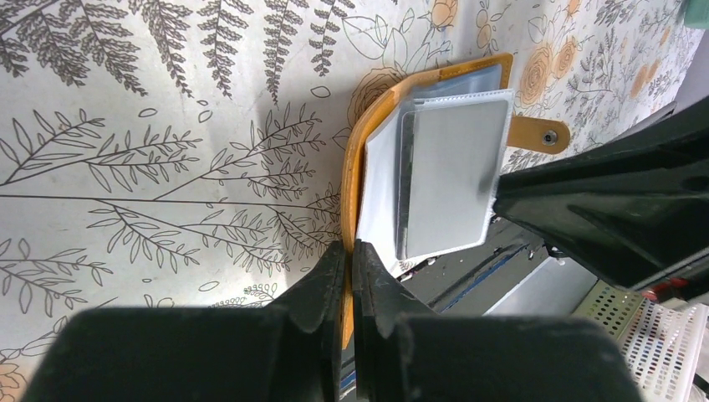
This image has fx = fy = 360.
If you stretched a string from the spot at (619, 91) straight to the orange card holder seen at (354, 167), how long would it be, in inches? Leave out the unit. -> 15.3
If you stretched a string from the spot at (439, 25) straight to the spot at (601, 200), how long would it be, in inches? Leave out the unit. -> 4.4
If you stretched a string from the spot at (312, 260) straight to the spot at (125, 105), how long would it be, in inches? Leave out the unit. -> 4.1
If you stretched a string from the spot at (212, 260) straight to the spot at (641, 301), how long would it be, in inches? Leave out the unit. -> 34.7
